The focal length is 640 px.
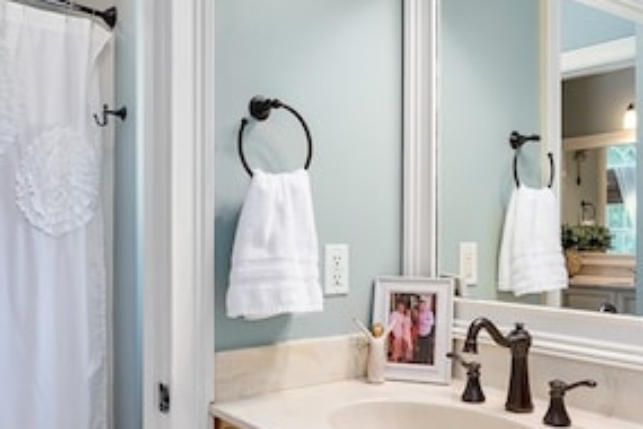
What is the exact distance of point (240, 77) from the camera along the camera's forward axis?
1.40m

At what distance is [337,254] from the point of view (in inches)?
60.9

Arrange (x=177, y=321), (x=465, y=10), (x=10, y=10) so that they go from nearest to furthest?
(x=177, y=321) < (x=465, y=10) < (x=10, y=10)

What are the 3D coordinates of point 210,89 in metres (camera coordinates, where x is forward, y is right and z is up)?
(1.34, -0.23, 0.26)

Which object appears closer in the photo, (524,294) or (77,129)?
(524,294)

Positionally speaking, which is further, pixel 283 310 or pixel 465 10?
pixel 465 10

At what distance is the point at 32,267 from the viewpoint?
2181 millimetres

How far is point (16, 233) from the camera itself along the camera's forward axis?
2151 mm

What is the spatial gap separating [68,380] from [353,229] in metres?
1.30

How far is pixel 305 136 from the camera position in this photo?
149 cm

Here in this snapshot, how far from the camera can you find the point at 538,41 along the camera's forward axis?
1470mm

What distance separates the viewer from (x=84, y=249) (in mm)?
2294

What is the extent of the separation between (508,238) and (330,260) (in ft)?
1.40

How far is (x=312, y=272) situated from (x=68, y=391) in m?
1.32

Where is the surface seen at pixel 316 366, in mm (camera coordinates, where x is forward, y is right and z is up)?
(1480, -10, -357)

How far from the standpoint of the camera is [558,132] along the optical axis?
1413mm

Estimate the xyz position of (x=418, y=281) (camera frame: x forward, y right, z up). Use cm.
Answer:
(155, 24, -16)

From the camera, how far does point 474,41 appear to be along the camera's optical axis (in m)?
1.60

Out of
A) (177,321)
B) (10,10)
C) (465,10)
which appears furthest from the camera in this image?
(10,10)

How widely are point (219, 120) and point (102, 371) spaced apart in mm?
1381

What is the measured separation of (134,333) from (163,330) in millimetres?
1126

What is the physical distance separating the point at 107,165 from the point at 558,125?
5.41 feet

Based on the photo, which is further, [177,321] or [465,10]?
[465,10]
